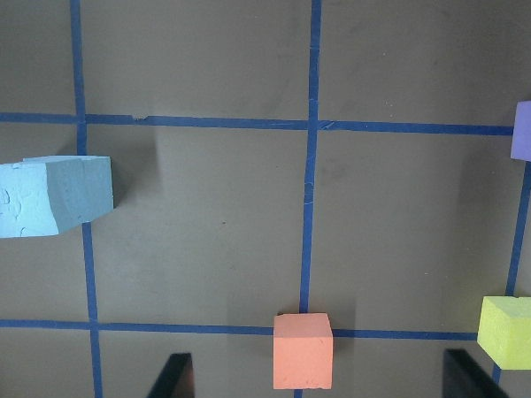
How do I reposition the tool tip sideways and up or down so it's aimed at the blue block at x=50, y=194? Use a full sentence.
Relative to where the gripper currently aims, the blue block at x=50, y=194 lies 20.2 cm left and 5.3 cm up.
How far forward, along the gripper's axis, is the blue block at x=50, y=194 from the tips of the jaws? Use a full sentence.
The remaining forward travel before the fingers are even with the blue block at x=50, y=194 is 17.8 cm.
